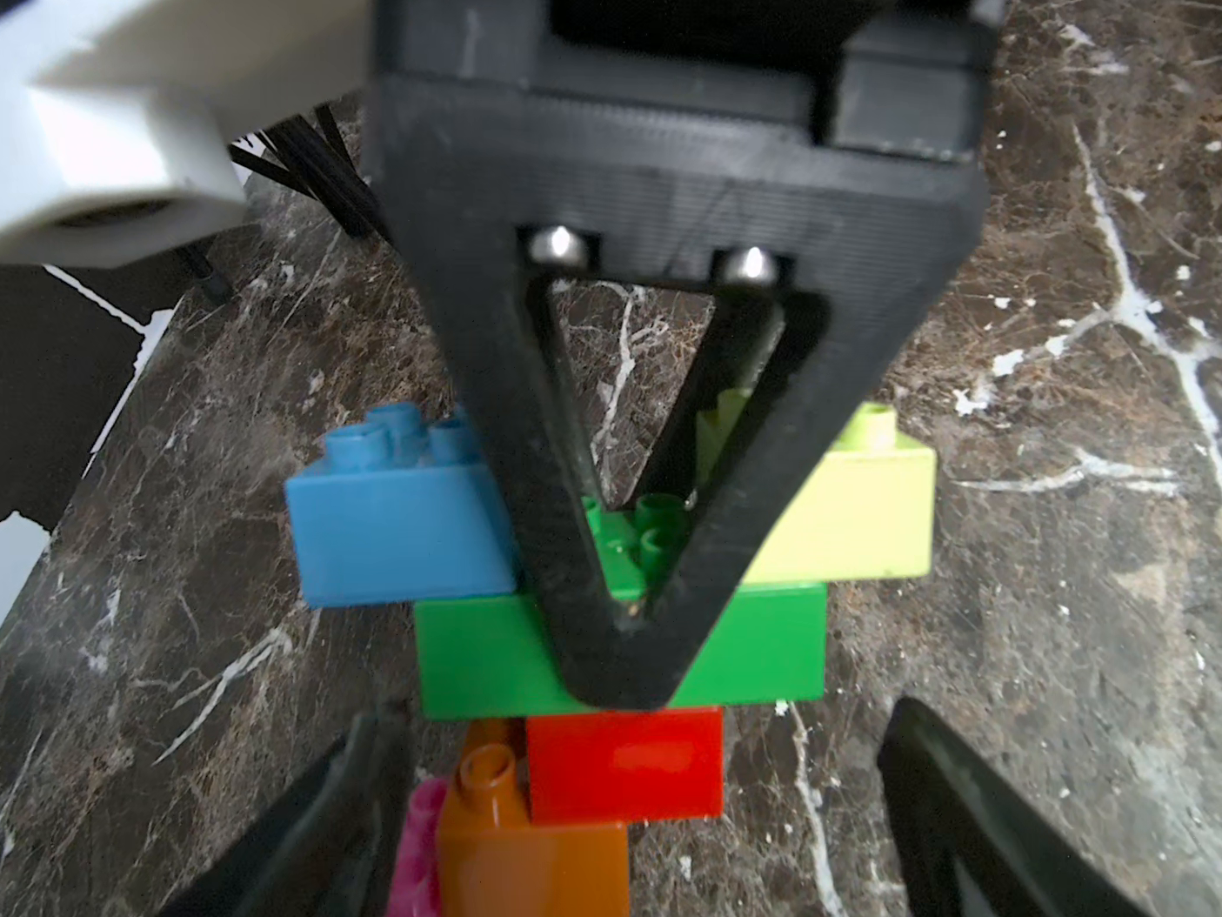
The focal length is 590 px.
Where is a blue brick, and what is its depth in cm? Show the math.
Pixel: (397, 508)
Endpoints: (389, 405), (407, 599)
Apparent span = √((407 − 389)² + (599 − 405)²) = 195 px
Actual span ≈ 3.0 cm
Distance from the camera = focal length × actual span / apparent span = 590 × 3.0 / 195 = 9.1 cm
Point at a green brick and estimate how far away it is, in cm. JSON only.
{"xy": [484, 653], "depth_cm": 8.7}
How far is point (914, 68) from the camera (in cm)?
6.0
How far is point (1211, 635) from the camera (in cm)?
18.9
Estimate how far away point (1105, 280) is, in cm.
24.9
